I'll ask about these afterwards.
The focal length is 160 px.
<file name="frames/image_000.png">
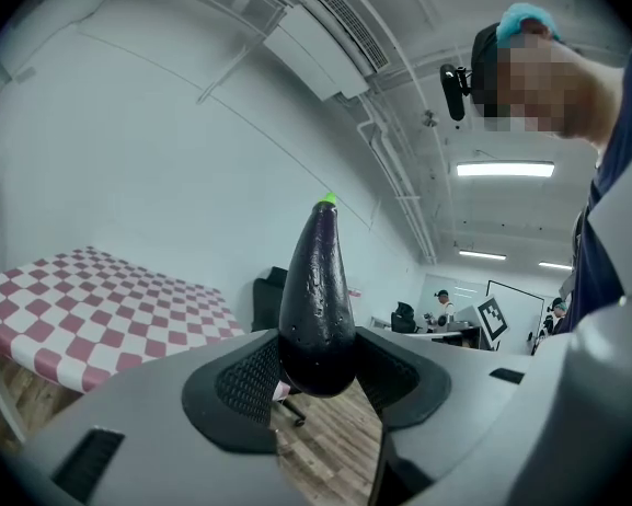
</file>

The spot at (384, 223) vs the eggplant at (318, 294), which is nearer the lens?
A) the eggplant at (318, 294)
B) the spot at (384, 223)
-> A
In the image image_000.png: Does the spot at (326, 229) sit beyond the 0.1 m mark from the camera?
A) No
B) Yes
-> B
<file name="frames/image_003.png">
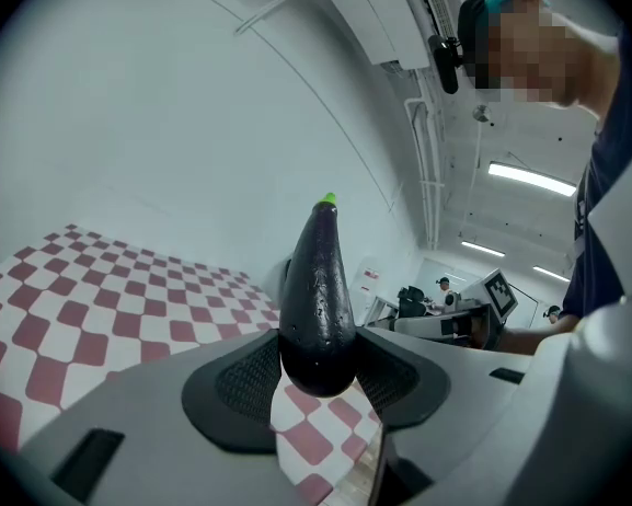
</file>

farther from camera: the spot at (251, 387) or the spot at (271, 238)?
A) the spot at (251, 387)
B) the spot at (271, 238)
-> B
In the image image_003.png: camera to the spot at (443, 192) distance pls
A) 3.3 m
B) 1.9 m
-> A
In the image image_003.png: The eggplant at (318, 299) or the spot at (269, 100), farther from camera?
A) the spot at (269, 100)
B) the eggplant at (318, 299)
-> A
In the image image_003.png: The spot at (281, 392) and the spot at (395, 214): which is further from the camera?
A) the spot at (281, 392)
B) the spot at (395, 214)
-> B
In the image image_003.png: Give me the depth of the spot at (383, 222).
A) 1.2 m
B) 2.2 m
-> B
